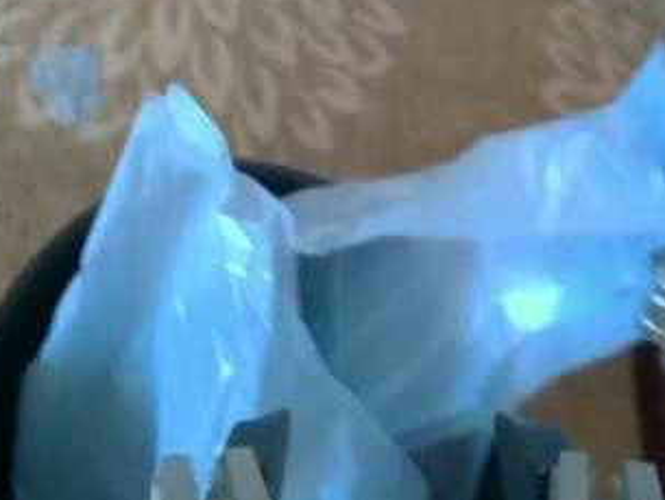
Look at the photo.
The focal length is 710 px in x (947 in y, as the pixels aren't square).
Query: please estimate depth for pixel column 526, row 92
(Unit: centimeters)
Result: ~71.5 cm
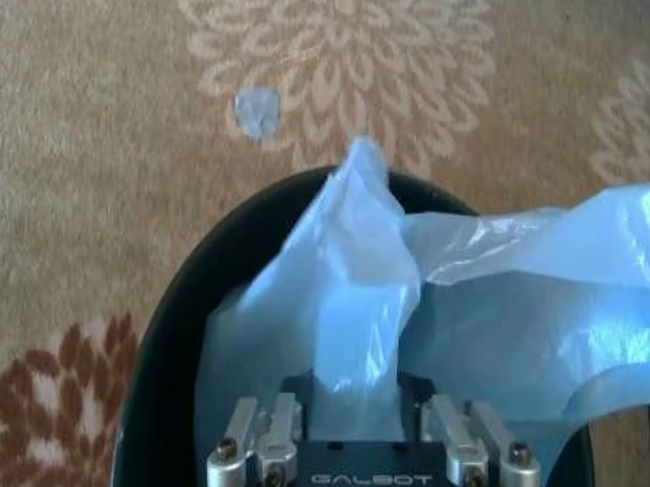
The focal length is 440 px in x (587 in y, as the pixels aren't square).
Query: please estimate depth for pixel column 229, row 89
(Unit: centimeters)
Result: ~54.2 cm
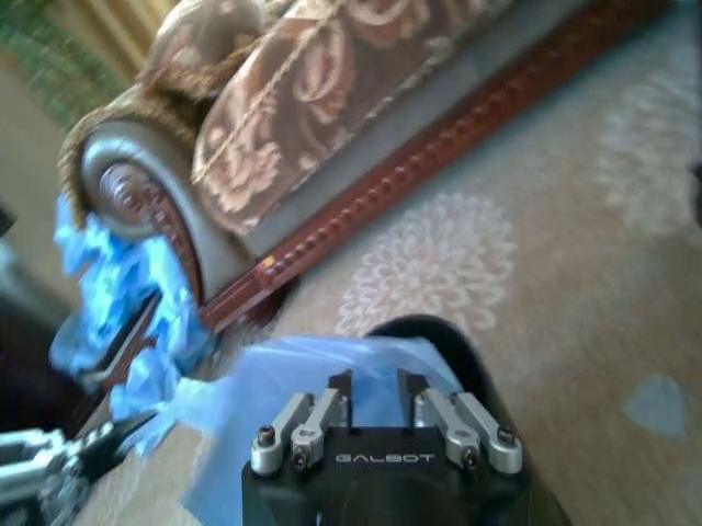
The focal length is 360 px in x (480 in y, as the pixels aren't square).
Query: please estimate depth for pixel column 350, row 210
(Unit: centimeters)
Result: ~90.5 cm
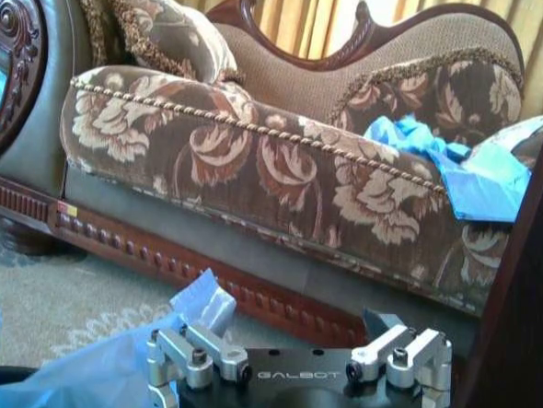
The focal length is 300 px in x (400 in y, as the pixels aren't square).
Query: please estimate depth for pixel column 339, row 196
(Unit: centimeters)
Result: ~63.8 cm
